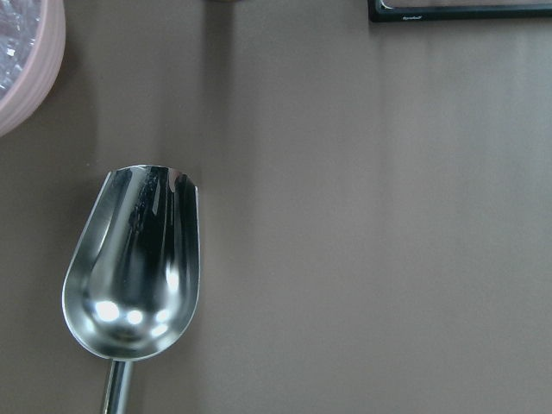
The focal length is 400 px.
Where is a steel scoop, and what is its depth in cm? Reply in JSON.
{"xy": [134, 268], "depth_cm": 29.7}
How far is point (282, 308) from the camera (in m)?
0.339
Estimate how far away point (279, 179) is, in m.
0.337
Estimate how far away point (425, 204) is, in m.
0.345
